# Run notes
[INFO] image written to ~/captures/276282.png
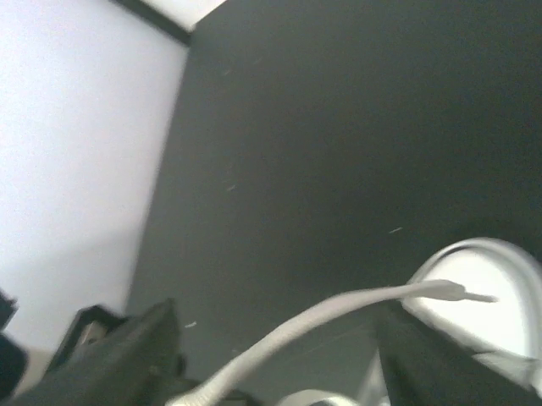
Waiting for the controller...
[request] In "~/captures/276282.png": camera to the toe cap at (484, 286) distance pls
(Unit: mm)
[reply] 196
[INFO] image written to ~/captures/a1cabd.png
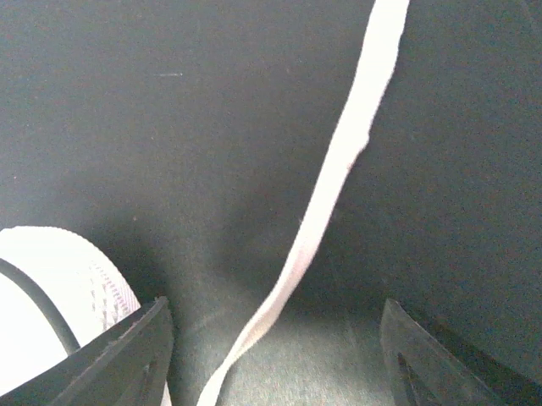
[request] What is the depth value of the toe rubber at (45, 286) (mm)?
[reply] 96
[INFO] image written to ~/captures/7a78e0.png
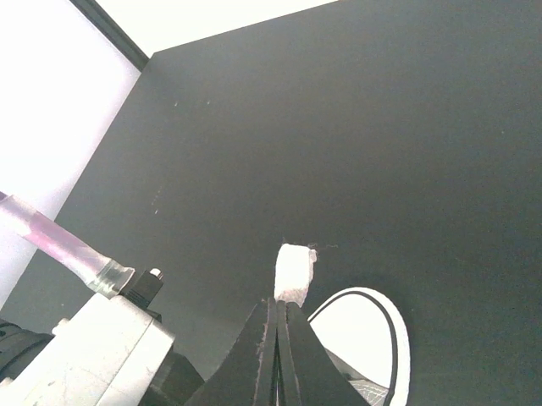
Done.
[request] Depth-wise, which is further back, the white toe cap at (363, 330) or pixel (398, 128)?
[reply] pixel (398, 128)
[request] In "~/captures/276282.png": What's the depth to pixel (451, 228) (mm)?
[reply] 253
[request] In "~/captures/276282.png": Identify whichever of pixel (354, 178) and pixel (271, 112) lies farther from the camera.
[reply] pixel (271, 112)
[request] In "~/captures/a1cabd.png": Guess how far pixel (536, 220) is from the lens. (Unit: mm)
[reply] 88
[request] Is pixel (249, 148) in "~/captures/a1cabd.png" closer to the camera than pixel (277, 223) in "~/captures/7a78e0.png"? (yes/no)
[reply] yes
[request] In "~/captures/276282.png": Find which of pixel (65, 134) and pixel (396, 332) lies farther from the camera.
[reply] pixel (65, 134)
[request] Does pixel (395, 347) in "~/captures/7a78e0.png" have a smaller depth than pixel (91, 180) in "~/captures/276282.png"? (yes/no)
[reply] yes
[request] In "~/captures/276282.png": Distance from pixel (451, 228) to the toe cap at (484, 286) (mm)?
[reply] 65
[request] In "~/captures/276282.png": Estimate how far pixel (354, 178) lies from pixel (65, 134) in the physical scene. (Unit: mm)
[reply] 589
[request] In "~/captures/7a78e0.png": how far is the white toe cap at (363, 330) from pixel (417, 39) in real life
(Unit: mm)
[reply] 353
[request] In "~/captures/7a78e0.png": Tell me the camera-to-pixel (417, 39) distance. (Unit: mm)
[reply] 400
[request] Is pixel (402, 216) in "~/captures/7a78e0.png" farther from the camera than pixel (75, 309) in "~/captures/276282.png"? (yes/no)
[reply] no
